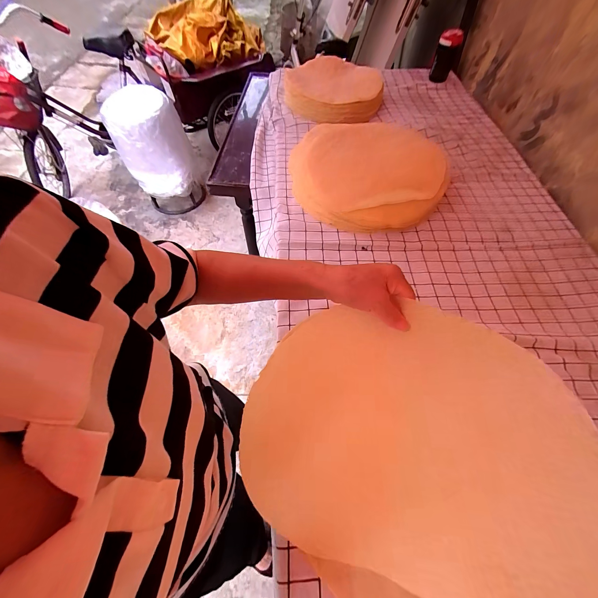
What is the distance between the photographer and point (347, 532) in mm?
334

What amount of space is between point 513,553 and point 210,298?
0.427m

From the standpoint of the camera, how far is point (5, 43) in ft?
3.755

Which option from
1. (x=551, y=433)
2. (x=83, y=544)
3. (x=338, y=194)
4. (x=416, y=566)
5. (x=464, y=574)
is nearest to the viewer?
(x=83, y=544)

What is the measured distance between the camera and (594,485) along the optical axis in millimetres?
201

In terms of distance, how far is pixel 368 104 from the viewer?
890 millimetres

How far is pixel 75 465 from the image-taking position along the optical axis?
0.134 m

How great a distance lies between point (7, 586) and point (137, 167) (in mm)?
1817

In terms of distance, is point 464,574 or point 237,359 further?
point 237,359

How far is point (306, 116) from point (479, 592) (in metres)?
1.186

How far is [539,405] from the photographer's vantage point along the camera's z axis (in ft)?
0.748

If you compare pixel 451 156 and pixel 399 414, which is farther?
pixel 451 156

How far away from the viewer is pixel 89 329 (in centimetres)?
17.4

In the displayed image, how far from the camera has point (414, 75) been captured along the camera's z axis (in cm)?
108.7

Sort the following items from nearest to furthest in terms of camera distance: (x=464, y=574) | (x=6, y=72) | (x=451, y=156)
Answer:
(x=464, y=574), (x=451, y=156), (x=6, y=72)

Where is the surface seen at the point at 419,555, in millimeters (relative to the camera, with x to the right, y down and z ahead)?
(142, 302, 304)

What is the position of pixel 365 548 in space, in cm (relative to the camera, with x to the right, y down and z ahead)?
(8.6, 32.2, 33.3)

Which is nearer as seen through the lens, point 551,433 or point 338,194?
point 551,433

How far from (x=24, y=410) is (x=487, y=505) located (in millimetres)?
377

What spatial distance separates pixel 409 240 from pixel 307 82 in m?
0.678

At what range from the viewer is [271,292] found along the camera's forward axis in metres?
0.334

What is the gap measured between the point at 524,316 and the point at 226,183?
0.860 metres

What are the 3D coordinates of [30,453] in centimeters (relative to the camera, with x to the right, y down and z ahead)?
(-13.3, 7.6, 12.7)
